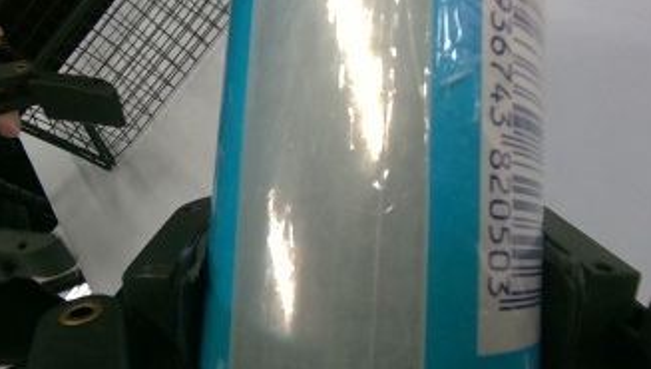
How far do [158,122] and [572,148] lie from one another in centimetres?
25.1

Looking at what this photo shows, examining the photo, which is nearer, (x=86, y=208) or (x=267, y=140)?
(x=267, y=140)

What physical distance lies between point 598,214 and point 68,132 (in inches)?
13.71

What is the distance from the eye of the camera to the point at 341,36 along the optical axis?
0.200 ft

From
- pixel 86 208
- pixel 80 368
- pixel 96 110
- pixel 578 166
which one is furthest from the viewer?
pixel 86 208

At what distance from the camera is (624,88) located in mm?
168

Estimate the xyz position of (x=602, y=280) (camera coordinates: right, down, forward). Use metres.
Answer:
(0.041, 0.014, 0.063)

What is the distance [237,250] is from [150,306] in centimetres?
1.6

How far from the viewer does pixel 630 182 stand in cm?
15.6

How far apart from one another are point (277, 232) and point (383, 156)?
18mm

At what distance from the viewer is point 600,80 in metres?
0.17

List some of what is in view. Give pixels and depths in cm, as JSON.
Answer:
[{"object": "basket", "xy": [146, 50], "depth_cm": 33.8}, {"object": "tube", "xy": [367, 208], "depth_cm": 5.8}]

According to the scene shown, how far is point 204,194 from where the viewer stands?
10.12 inches

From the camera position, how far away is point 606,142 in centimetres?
16.4

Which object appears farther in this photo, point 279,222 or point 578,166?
point 578,166

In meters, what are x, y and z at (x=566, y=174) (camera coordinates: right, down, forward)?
(0.093, -0.004, 0.167)

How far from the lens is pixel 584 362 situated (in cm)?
6.6

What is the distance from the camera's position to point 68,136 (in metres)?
0.33
